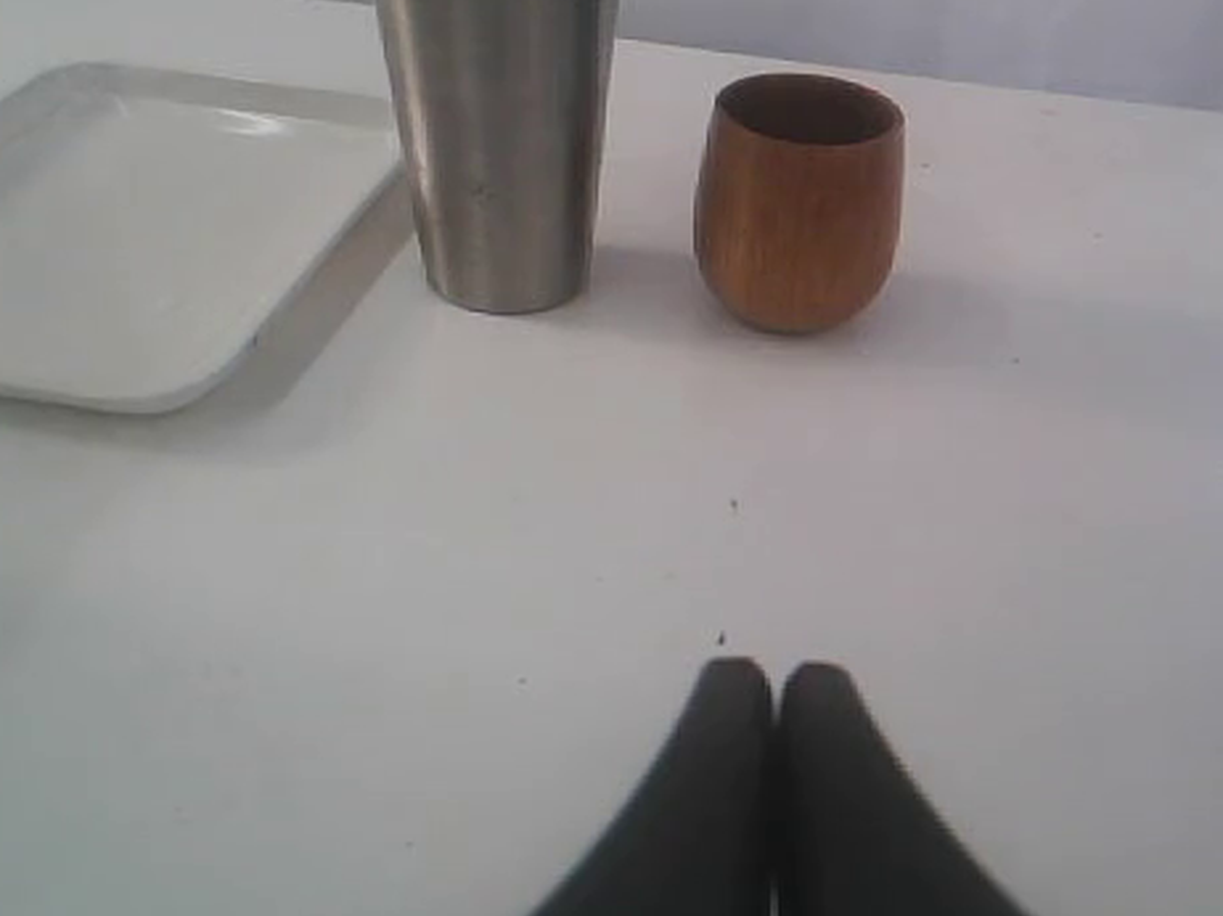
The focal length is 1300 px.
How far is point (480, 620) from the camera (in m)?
0.356
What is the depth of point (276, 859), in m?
0.291
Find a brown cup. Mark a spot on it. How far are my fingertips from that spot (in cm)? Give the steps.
Where the fingertips would meet: pixel (778, 812), depth: about 12.0 cm
Brown cup: pixel (803, 173), depth: about 44.2 cm
Forward = object depth - fingertip depth = 44.2 - 12.0 = 32.2 cm
Right of the fingertips: about 1.3 cm
Down from the fingertips: about -12.6 cm
Distance = sqrt(forward^2 + right^2 + down^2) = sqrt(32.2^2 + 1.3^2 + (-12.6)^2) = 34.6 cm
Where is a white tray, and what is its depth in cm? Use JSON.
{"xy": [120, 218], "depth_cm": 52.3}
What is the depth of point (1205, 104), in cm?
75.3
